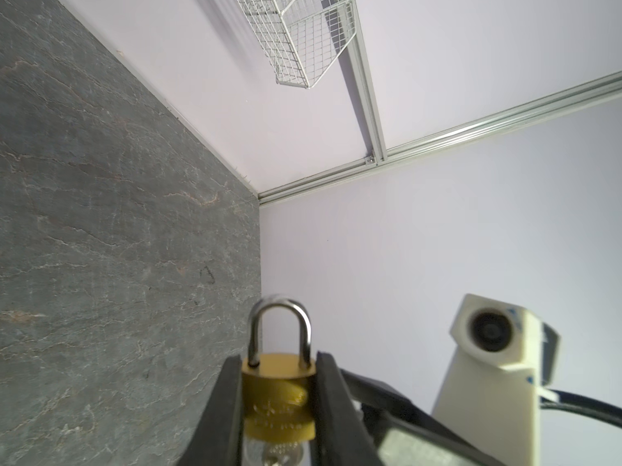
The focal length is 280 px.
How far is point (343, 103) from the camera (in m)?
0.652
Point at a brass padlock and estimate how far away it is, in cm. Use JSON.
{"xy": [277, 374], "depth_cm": 8.1}
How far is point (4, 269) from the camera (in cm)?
28.0
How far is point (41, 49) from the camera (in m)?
0.368
